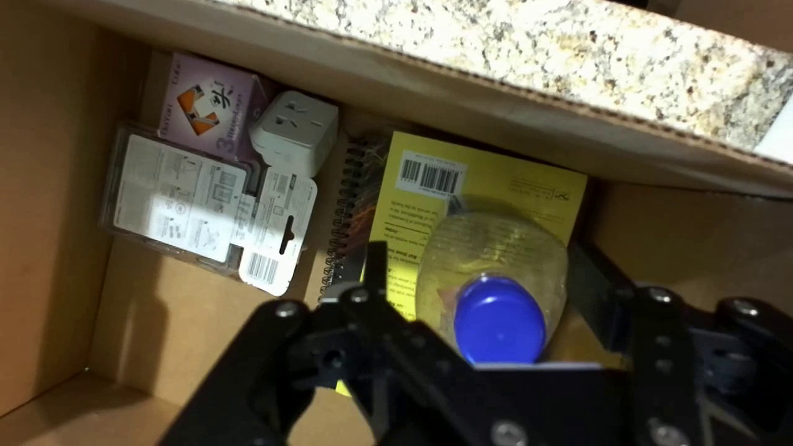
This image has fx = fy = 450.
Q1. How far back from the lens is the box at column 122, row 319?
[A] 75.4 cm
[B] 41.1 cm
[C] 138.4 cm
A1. [B] 41.1 cm

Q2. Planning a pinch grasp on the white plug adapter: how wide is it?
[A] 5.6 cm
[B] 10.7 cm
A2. [A] 5.6 cm

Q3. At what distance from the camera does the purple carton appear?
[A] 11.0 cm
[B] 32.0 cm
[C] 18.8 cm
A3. [B] 32.0 cm

